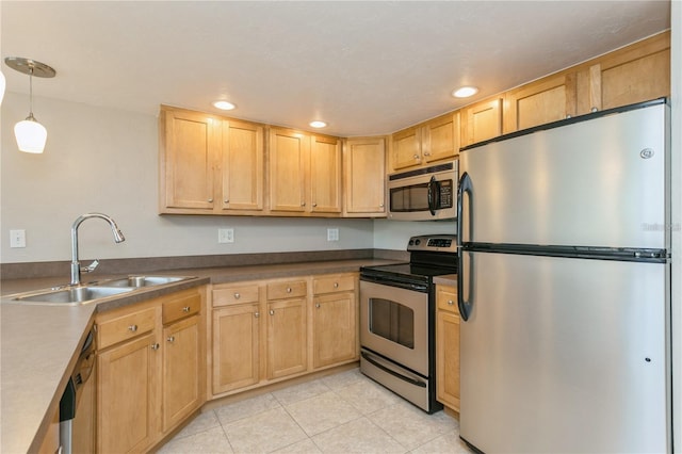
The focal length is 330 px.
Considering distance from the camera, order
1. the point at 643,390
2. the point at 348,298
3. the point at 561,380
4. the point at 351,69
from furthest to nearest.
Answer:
the point at 348,298, the point at 351,69, the point at 561,380, the point at 643,390

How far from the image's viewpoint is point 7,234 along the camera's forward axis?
212 cm

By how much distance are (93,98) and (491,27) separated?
2489 millimetres

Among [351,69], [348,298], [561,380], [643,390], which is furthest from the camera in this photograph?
[348,298]

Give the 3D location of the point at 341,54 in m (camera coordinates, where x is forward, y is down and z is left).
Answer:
(1.73, -0.89, 0.00)

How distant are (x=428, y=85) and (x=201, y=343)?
2.24 m

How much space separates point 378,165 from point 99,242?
2339 mm

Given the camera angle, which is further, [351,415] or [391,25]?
[351,415]

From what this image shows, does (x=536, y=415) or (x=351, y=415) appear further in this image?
(x=351, y=415)

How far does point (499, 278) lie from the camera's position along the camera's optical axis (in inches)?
65.4

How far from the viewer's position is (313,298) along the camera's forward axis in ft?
8.95

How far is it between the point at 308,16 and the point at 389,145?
1828mm

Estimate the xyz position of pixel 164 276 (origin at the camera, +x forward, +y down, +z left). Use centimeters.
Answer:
(229, 34, 121)

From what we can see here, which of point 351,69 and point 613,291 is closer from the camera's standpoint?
point 613,291

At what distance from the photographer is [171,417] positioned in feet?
6.36

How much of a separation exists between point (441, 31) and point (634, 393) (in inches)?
64.9

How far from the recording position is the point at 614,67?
5.45 ft

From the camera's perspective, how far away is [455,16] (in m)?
1.42

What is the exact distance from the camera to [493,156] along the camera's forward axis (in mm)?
1696

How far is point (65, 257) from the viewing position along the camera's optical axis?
7.47 ft

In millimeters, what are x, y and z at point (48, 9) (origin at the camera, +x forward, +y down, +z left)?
(1364, -889, 1194)

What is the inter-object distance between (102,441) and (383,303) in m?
1.87

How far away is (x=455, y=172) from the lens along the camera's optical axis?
7.97ft
